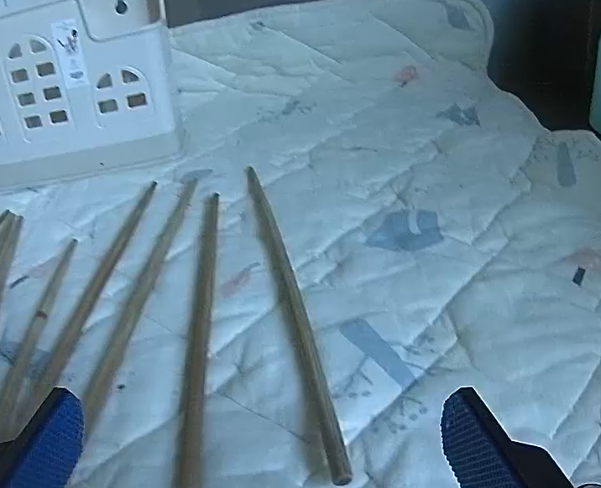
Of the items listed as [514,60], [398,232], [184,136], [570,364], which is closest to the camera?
[570,364]

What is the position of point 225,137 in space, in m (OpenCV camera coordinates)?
(-0.061, -0.088, 0.415)

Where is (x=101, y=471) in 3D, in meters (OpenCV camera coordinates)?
(-0.074, 0.087, 0.172)

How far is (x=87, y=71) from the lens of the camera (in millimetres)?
335

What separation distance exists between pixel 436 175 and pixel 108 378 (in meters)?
0.23

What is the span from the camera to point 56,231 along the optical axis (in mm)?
314

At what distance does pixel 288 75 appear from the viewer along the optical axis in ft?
1.58

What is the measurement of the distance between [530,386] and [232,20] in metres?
0.41

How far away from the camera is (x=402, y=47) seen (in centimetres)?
48.1

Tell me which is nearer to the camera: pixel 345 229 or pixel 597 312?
pixel 597 312

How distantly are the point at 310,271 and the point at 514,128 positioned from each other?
9.15 inches

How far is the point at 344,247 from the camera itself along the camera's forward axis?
276mm

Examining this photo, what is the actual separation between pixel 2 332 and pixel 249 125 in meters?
0.27

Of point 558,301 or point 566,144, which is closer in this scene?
point 558,301

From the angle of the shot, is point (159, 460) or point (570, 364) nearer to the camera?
point (159, 460)

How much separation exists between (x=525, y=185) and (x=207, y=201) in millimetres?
205

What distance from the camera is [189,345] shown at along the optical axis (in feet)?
0.74

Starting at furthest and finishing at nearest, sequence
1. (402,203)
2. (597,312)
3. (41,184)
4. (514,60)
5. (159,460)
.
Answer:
(514,60)
(41,184)
(402,203)
(597,312)
(159,460)

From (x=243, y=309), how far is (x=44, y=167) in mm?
237

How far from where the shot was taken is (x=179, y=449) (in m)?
0.18

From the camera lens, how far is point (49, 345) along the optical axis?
0.750ft

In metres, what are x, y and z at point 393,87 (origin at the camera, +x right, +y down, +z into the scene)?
(0.091, -0.151, 0.479)

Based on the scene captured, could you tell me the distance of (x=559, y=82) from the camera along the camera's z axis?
1.682 ft
